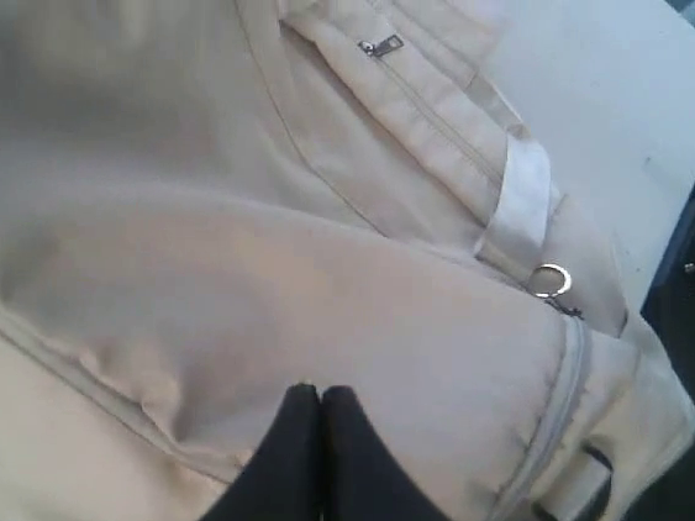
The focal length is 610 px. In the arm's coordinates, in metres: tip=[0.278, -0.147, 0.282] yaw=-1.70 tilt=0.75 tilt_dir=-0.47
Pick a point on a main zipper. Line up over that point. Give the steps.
Main zipper: at (375, 50)
Spot straight below the gripper: (212, 460)
Error right in the picture ≈ 0.105 m
Error up in the picture ≈ 0.270 m
Picture right, in the arm's axes = (cos(yaw), sin(yaw)) = (cos(-1.70), sin(-1.70)) = (-0.129, -0.992)
Picture up, in the arm's axes = (-sin(yaw), cos(yaw)) = (0.992, -0.129)
Move = error right · picture right + error up · picture up = 0.105 · (-0.129, -0.992) + 0.270 · (0.992, -0.129) = (0.254, -0.139) m
Target = tip + move = (0.278, -0.147) + (0.254, -0.139) = (0.532, -0.286) m
Length of the move = √(0.254² + (-0.139)²) = 0.290 m
Lined up before the move (within 0.02 m)? 0.290 ≥ 0.02, so no
